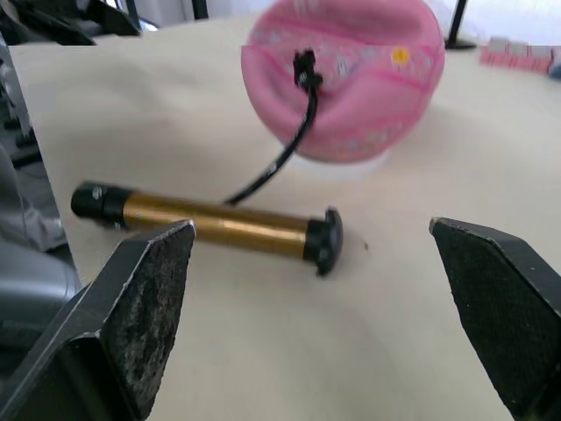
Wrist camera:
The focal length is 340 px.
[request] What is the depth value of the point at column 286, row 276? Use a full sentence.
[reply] Seen from the camera, the point at column 286, row 276 lies at a depth of 0.235 metres.
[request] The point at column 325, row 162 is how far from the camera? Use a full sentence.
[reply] The camera sees the point at column 325, row 162 at a depth of 0.297 metres.
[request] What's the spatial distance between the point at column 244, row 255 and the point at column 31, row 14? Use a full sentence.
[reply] Between the point at column 244, row 255 and the point at column 31, row 14, the distance is 0.319 metres.
